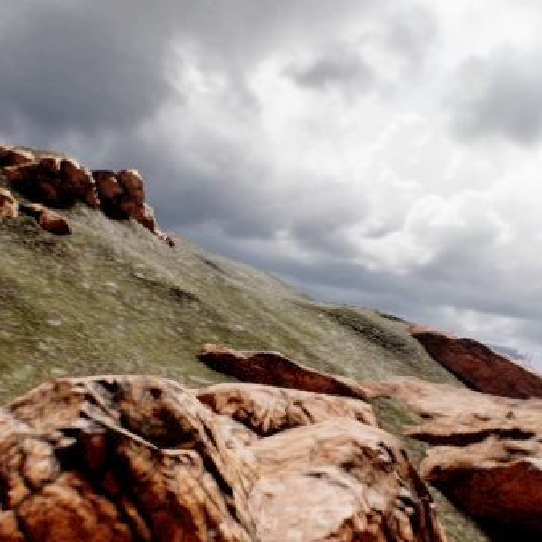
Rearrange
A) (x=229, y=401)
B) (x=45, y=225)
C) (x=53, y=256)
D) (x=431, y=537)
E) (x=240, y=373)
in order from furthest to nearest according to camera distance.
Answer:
(x=45, y=225)
(x=53, y=256)
(x=240, y=373)
(x=229, y=401)
(x=431, y=537)

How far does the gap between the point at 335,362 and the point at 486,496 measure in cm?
2509

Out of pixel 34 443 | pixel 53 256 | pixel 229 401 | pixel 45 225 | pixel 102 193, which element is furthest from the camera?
pixel 102 193

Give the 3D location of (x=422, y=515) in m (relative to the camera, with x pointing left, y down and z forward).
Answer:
(-8.24, 13.44, 26.75)

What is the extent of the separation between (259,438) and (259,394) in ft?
13.8

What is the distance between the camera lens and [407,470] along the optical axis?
1219 inches

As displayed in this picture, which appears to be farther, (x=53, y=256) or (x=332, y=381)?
(x=53, y=256)

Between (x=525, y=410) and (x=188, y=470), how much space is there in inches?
2311

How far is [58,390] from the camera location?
21.4 metres

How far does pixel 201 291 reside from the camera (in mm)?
65068

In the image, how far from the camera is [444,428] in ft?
159

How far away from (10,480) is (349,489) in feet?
52.2

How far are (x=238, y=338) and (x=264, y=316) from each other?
1307 centimetres

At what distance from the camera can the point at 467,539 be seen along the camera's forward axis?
33.9 metres

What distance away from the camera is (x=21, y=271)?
46.2m

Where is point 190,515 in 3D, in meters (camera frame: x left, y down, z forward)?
(3.16, 9.70, 19.24)

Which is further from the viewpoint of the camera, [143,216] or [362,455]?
[143,216]

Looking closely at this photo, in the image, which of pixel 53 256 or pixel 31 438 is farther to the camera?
pixel 53 256

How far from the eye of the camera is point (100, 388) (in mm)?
22091

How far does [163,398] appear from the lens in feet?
76.8

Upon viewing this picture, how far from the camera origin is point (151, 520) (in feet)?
59.4

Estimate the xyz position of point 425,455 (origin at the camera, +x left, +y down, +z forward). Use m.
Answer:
(-13.87, 16.86, 44.73)

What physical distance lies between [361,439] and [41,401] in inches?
722
